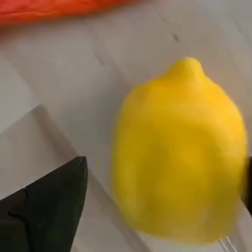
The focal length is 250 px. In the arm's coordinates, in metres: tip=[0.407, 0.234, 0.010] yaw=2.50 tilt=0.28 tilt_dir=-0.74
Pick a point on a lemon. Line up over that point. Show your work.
Lemon: at (179, 150)
Going straight down, the gripper lands at: (162, 165)
Gap right in the picture: about 0.008 m
Gap up in the picture: about 0.012 m
Picture right, in the arm's axes = (cos(yaw), sin(yaw)) = (cos(2.50), sin(2.50)) = (-0.801, 0.598)
Picture up, in the arm's axes = (-sin(yaw), cos(yaw)) = (-0.598, -0.801)
Move = gap right * picture right + gap up * picture up = 0.008 * (-0.801, 0.598) + 0.012 * (-0.598, -0.801) = (-0.014, -0.005) m
Goal = tip + move = (0.407, 0.234) + (-0.014, -0.005) = (0.393, 0.229) m
Length of the move = sqrt((-0.014)^2 + (-0.005)^2) = 0.015 m
Lined up already (within 0.02 m)? 0.015 < 0.02, so yes
